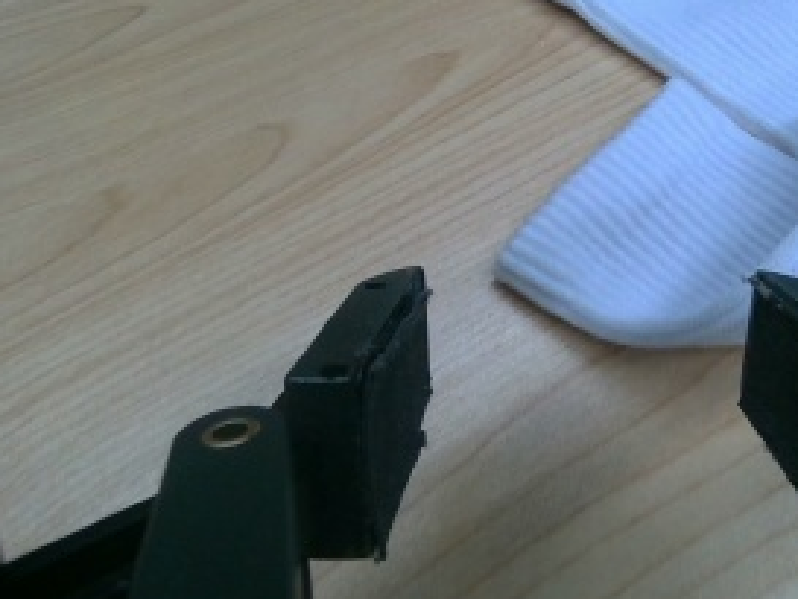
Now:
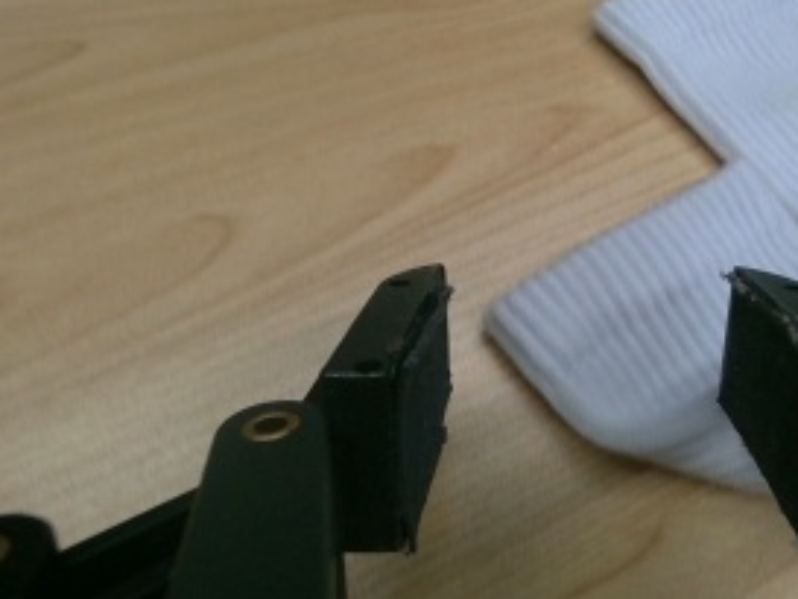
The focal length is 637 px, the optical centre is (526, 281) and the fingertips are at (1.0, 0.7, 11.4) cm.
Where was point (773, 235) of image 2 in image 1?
[717, 137]
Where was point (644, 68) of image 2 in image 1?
[576, 9]
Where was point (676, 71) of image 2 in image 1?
[606, 6]
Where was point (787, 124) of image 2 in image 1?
[713, 31]
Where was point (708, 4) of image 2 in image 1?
out of view
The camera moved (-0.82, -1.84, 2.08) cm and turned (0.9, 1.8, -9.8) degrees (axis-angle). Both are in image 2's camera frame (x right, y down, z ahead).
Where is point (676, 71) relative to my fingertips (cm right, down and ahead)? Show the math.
Same point in image 1: (606, 6)
Lens distortion: small
Without the rotation = (606, 6) rotated by (-0.9, -1.8, 9.8) degrees = (630, 35)
Shift in x = 630 − 676 = -46 px
Pixels from centre = 630 − 526 = 104 px
Depth = (focal length × move right − pixels from centre × move ahead) ÷ shift = (637 × (-0.82) − 104 × 2.08) ÷ (-46) = (-522.34 − 216.32) ÷ (-46) = -738.66 ÷ (-46) = 16.1 cm
Right of the camera = (x − centre x) × depth ÷ focal length = (676 − 526) × 16.1 ÷ 637 = 3.8 cm
Down from the camera = (y − centre y) × depth ÷ focal length = (71 − 281) × 16.1 ÷ 637 = -5.3 cm
Offset = (right, down, depth) − fingertips = (3.8, -5.3, 16.1) − (1.0, 0.7, 11.4) = (2.8, -6.0, 4.7) cm
Between the fingers? no
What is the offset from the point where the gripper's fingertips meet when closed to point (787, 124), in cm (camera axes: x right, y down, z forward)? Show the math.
Same point in image 1: (713, 31)
Lens distortion: small
Without the rotation = (713, 31) rotated by (-0.9, -1.8, 9.8) degrees = (729, 78)
Shift in x = 729 − 787 = -58 px
Pixels from centre = 729 − 526 = 203 px
Depth = (focal length × move right − pixels from centre × move ahead) ÷ shift = (637 × (-0.82) − 203 × 2.08) ÷ (-58) = (-522.34 − 422.24) ÷ (-58) = -944.58 ÷ (-58) = 16.3 cm
Right of the camera = (x − centre x) × depth ÷ focal length = (787 − 526) × 16.3 ÷ 637 = 6.7 cm
Down from the camera = (y − centre y) × depth ÷ focal length = (124 − 281) × 16.3 ÷ 637 = -4.0 cm
Offset = (right, down, depth) − fingertips = (6.7, -4.0, 16.3) − (1.0, 0.7, 11.4) = (5.7, -4.7, 4.9) cm
Between the fingers? no
